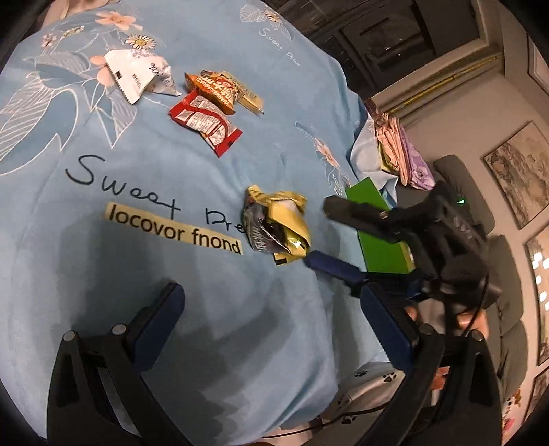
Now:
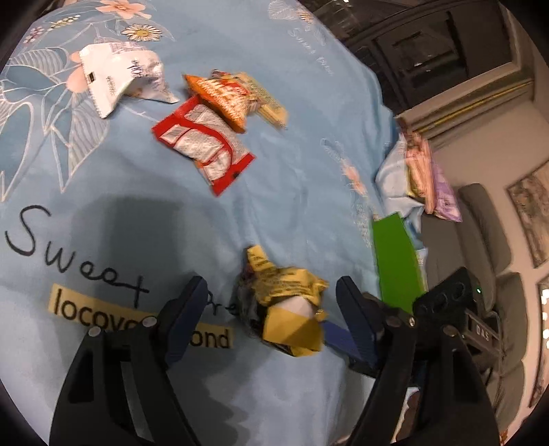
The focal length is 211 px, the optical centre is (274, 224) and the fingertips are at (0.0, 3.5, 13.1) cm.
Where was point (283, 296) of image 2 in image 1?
[280, 199]
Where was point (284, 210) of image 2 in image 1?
[269, 169]
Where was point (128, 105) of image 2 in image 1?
[146, 96]
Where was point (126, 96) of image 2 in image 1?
[144, 90]
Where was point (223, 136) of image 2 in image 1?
[219, 116]
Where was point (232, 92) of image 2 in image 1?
[222, 86]
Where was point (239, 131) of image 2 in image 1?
[230, 113]
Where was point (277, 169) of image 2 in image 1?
[260, 142]
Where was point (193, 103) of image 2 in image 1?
[194, 94]
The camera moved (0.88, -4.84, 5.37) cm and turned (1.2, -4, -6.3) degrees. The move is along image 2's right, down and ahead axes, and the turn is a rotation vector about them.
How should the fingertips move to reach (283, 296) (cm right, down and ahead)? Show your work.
Match in image 1: (280, 199)
Lens distortion: small
Without the rotation = (280, 199) rotated by (-1.2, 4, 6.3) degrees = (297, 205)
Shift in y = 205 − 296 = -91 px
Pixels from centre = 205 − 224 = -19 px
Depth = (focal length × move down − pixels from centre × move ahead) ÷ shift = (211 × (-4.84) − (-19) × 5.37) ÷ (-91) = (-1021.24 − (-102.03)) ÷ (-91) = -919.21 ÷ (-91) = 10.1 cm
Right of the camera ≈ 0.5 cm
Down from the camera ≈ 3.6 cm
Offset = (right, down, depth) − fingertips = (0.5, 3.6, 10.1) − (0.0, 3.5, 13.1) = (0.5, 0.1, -3.0) cm
If I closed now, would that point be between the fingertips? maybe
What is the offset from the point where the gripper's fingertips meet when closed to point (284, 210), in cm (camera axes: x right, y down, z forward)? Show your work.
Match in image 1: (269, 169)
Lens distortion: small
Without the rotation = (269, 169) rotated by (-1.2, 4, 6.3) degrees = (290, 174)
Shift in y = 174 − 210 = -36 px
Pixels from centre = 174 − 224 = -50 px
Depth = (focal length × move down − pixels from centre × move ahead) ÷ shift = (211 × (-4.84) − (-50) × 5.37) ÷ (-36) = (-1021.24 − (-268.5)) ÷ (-36) = -752.74 ÷ (-36) = 20.9 cm
Right of the camera = (x − centre x) × depth ÷ focal length = (284 − 274) × 20.9 ÷ 211 = 1.0 cm
Down from the camera = (y − centre y) × depth ÷ focal length = (210 − 224) × 20.9 ÷ 211 = -1.4 cm
Offset = (right, down, depth) − fingertips = (1.0, -1.4, 20.9) − (0.0, 3.5, 13.1) = (1.0, -4.9, 7.8) cm
If I closed now, would that point be between the fingertips? no
